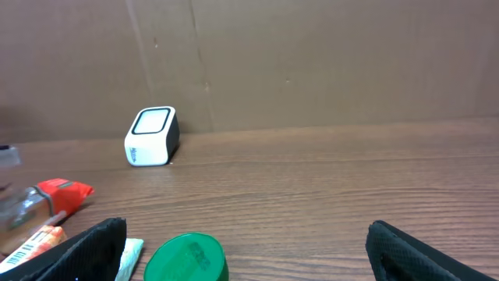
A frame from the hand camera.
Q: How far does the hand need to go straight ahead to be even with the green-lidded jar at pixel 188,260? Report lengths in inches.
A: 3.0
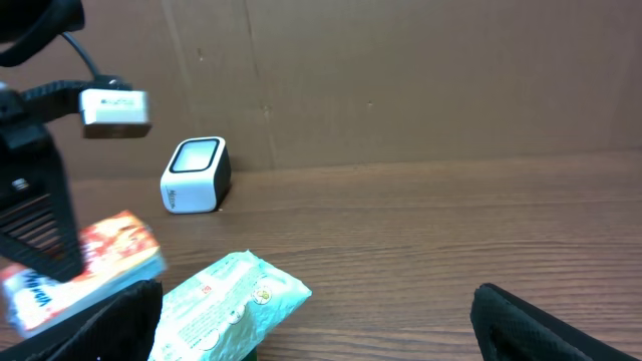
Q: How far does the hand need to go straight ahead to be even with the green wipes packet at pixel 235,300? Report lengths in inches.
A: 3.0
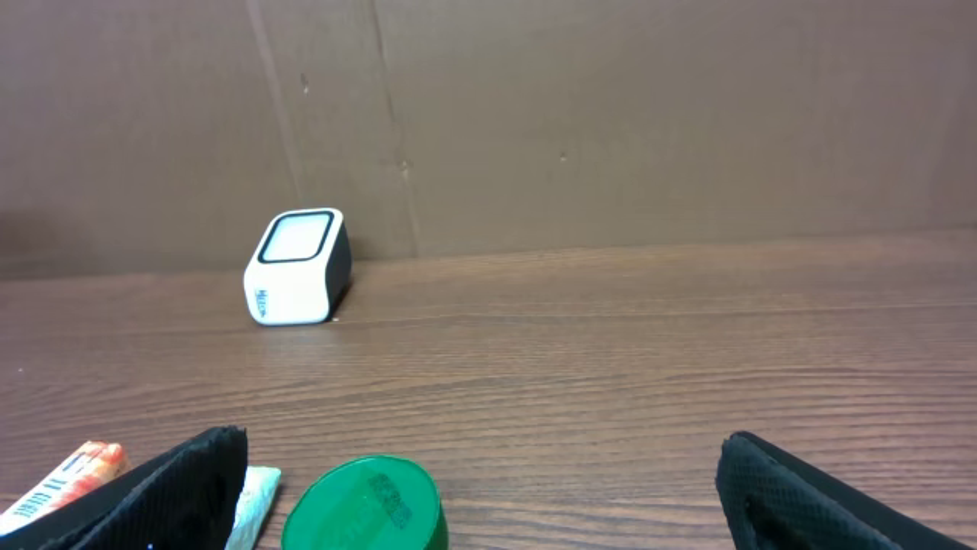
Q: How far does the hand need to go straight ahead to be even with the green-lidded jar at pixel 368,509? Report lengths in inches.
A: 3.0
